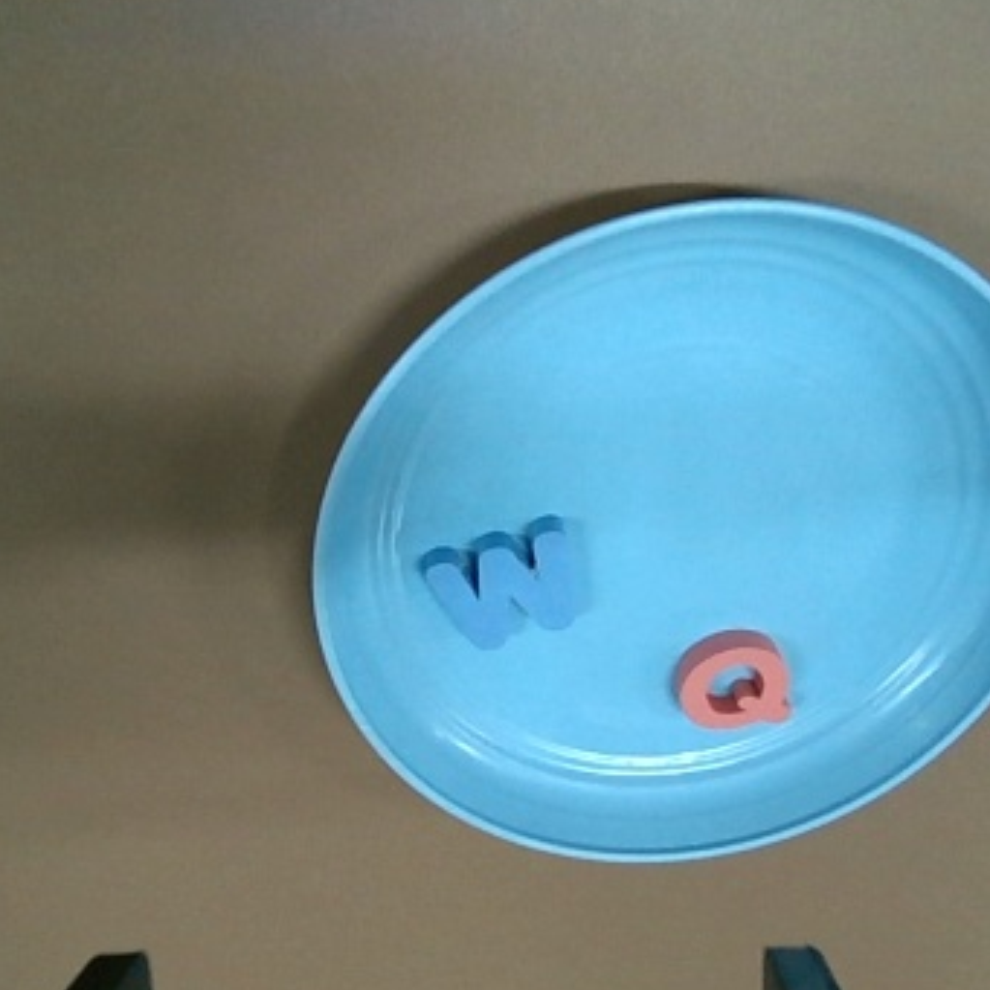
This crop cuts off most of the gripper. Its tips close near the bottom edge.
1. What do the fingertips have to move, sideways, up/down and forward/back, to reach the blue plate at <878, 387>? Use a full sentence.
Measured from the fingertips in the gripper frame, the blue plate at <878, 387> lies 10.0 centimetres to the right, 9.0 centimetres up and 13.3 centimetres forward.
